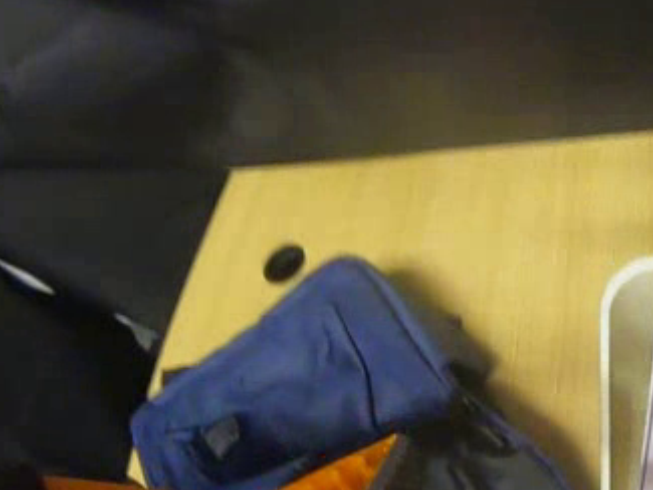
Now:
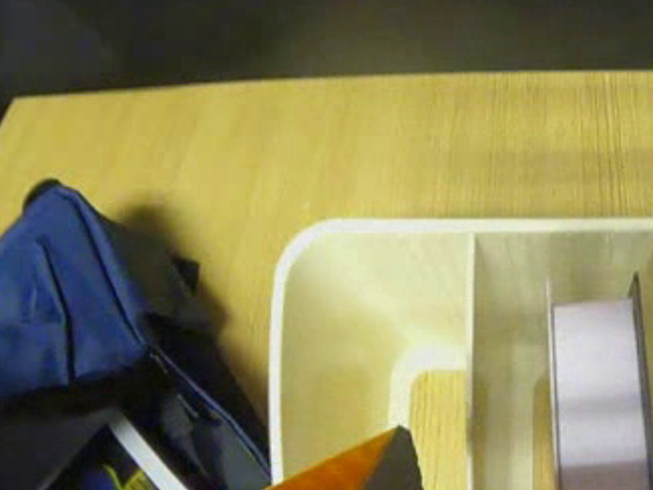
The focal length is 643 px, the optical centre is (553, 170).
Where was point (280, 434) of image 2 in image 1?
[607, 458]
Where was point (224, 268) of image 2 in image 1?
[481, 316]
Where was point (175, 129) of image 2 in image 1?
[412, 194]
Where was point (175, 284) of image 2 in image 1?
[455, 334]
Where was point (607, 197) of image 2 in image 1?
out of view
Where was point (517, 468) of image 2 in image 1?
out of view
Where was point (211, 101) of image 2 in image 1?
[446, 167]
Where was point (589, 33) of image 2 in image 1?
out of view
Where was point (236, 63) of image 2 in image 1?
[473, 132]
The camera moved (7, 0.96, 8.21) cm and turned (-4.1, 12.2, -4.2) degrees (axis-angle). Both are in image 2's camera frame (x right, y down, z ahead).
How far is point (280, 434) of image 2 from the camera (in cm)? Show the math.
In image 1: (607, 458)
Lens distortion: too large to triangulate
Depth by eye: about 24.7 cm
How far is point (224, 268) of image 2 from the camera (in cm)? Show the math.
In image 1: (481, 316)
Lens distortion: too large to triangulate
Depth by eye: about 43.8 cm
